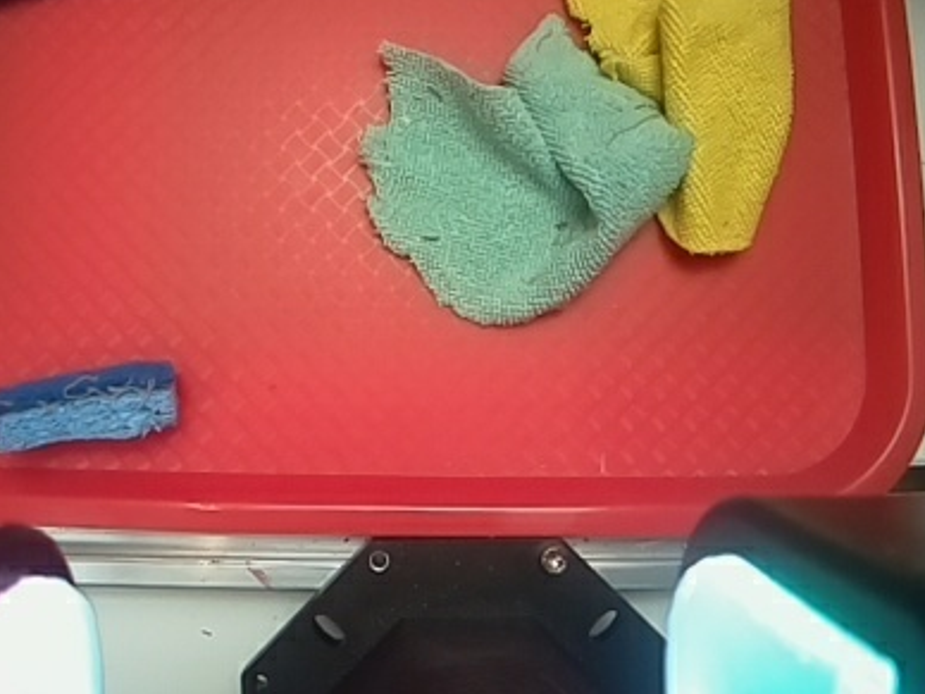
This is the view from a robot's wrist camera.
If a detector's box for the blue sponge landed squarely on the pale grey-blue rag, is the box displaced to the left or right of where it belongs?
Right
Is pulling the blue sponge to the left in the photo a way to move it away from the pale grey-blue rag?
Yes
